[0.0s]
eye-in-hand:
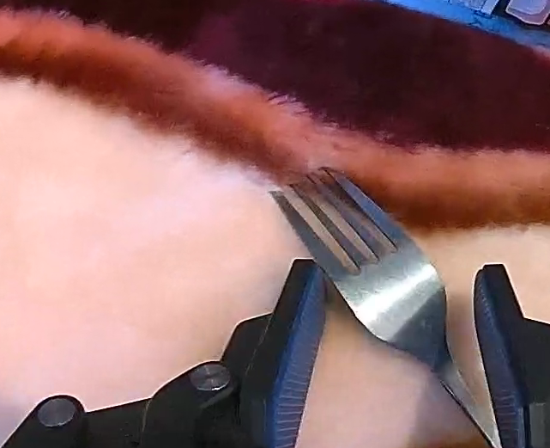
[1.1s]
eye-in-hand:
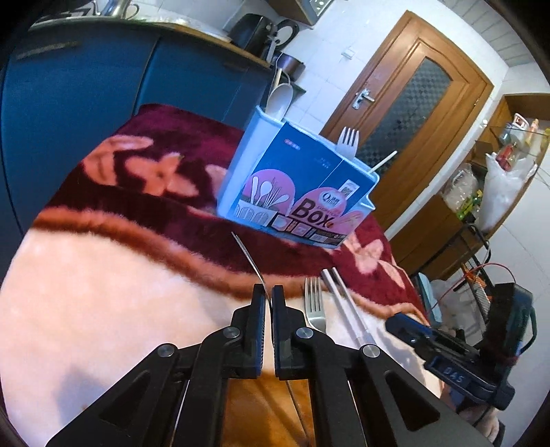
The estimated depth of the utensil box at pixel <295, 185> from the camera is 204mm.
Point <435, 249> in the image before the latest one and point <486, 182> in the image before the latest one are 29mm apart.
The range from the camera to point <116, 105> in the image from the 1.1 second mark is 340mm.
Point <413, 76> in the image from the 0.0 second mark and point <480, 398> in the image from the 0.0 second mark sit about 101mm from each other.
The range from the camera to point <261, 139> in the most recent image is 177mm.
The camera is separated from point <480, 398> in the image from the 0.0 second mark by 118mm.
